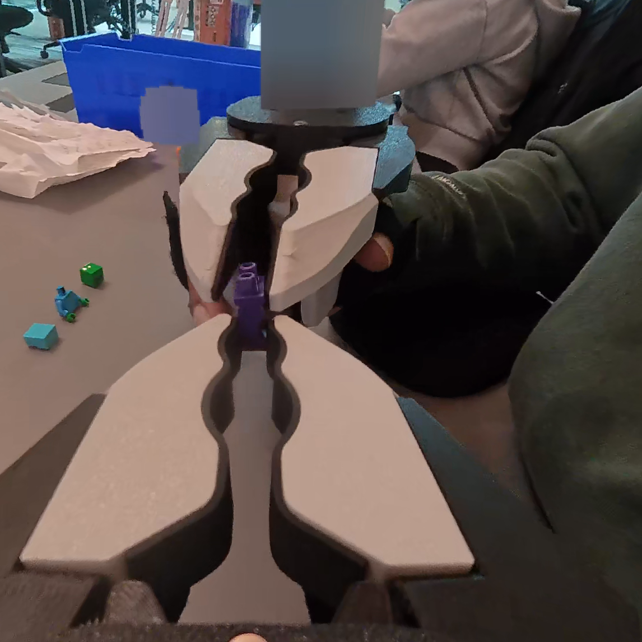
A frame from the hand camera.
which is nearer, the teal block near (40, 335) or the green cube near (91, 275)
the teal block
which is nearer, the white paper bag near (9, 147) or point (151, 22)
the white paper bag near (9, 147)
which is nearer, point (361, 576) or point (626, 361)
point (361, 576)
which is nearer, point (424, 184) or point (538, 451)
point (538, 451)
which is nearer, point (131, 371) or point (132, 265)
point (131, 371)
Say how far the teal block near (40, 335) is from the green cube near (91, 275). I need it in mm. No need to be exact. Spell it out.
seventy-one millimetres
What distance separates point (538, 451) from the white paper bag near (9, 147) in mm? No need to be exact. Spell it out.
five hundred twenty millimetres
